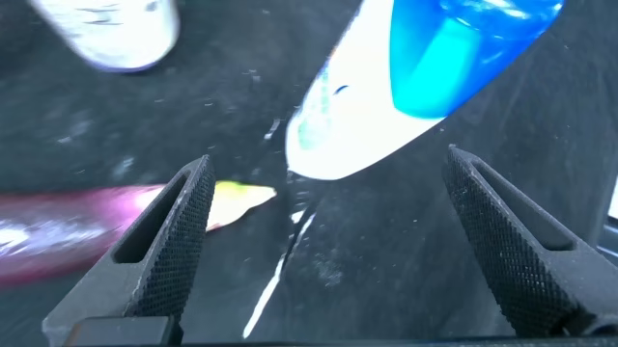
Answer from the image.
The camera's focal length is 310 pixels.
Q1. Straight-line distance, the spot located at x=406, y=87 to the purple eggplant located at x=67, y=226? A rough figure will do. Reply in plain English.
A1. Around 16 cm, point to point.

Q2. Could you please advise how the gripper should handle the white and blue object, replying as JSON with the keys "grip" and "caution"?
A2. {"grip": "Align the fingers with opposite sides of its body and close gently", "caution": "Its surface looks smooth and shiny, so check that it does not slip before lifting"}

Q3. Give the depth of the purple eggplant located at x=67, y=226 relative to the camera. A rough figure will do. Reply in plain English.
A3. I'd say 15 cm.

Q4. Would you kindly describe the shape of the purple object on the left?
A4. Long and rounded, with a tapered tip

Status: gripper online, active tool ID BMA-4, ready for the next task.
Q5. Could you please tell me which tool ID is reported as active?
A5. BMA-4

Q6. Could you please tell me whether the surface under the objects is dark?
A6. Yes, the surface under the objects is dark.

